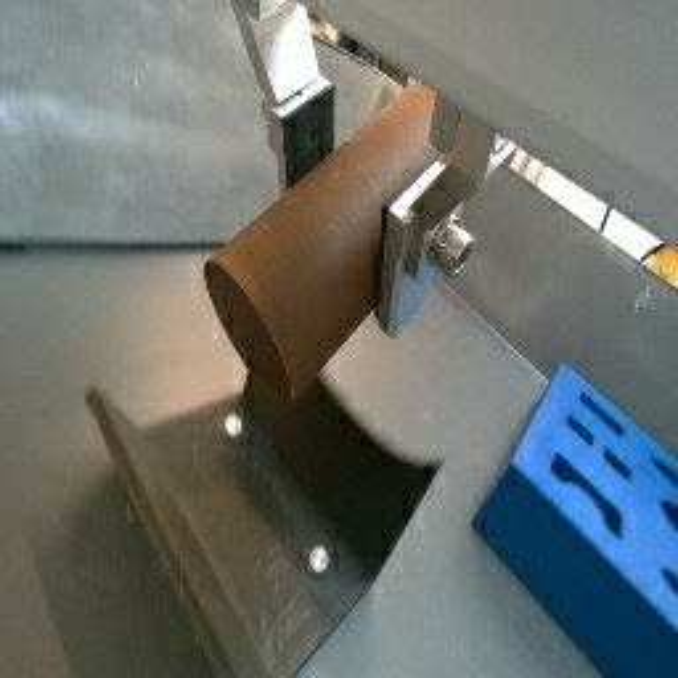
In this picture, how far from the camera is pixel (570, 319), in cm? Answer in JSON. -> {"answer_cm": 52.7}
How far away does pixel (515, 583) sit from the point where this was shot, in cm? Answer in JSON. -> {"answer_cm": 27.3}
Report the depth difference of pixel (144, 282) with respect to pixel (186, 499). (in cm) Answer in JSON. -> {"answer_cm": 10.8}
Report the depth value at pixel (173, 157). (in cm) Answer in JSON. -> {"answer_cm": 36.2}
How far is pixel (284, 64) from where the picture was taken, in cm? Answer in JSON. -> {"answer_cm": 12.2}
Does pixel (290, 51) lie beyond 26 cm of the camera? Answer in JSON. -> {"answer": false}
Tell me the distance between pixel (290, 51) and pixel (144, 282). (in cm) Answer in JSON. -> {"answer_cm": 23.2}
